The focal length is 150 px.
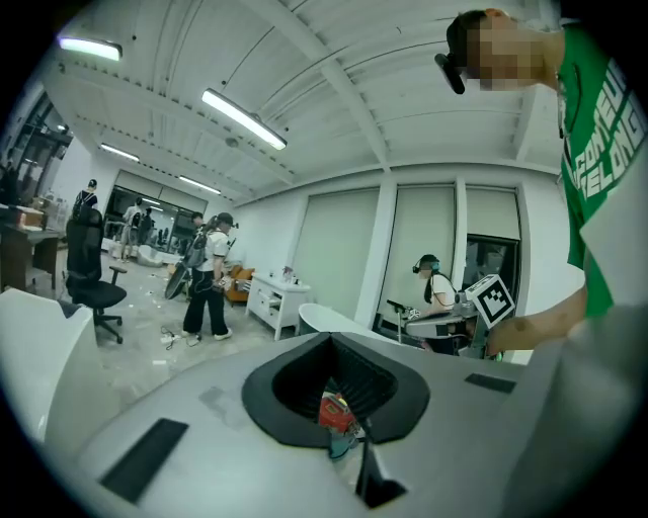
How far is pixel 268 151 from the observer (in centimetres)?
223.9

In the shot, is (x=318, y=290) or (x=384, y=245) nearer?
(x=384, y=245)

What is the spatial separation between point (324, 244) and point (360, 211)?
0.808 m

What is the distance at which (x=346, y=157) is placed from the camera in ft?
6.952

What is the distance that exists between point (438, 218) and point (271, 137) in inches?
90.27

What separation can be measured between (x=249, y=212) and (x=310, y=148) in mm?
3047

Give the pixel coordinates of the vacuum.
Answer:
[336,411]

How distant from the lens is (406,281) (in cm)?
176.2

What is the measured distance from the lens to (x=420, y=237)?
5.752 feet

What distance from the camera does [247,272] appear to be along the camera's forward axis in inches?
129.26

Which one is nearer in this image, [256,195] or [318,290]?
[318,290]

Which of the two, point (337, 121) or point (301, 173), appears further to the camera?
point (301, 173)

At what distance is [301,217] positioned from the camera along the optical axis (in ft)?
9.734

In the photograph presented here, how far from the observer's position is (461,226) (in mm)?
1353

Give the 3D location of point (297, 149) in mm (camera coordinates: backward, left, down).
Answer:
(-2115, 494, -1756)

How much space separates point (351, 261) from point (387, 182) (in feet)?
4.153

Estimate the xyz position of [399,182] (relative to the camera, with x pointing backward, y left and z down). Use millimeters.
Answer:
(-1969, -1030, -1109)

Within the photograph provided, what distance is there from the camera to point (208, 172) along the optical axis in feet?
9.907
